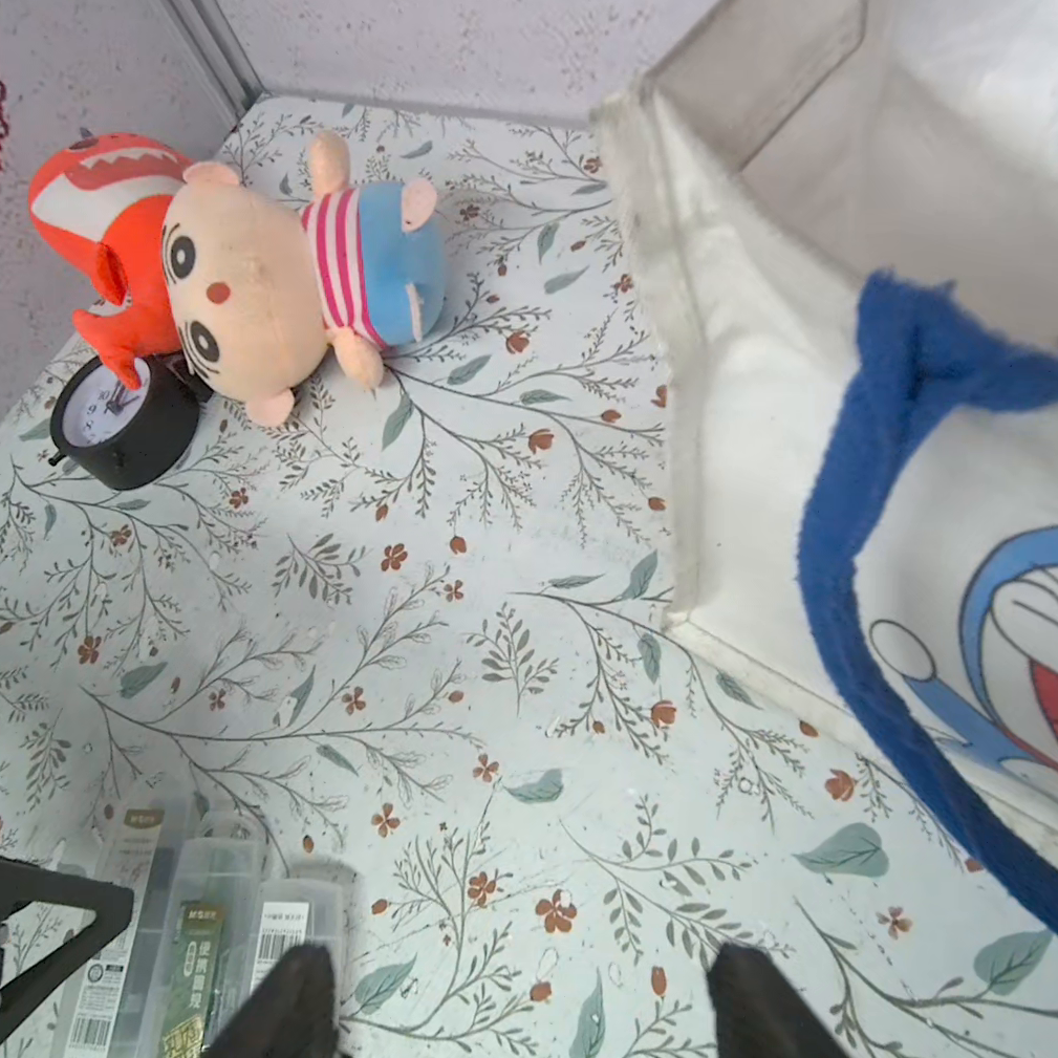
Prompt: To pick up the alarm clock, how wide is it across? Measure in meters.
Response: 0.097 metres

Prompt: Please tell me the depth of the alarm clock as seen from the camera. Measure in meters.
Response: 0.457 metres

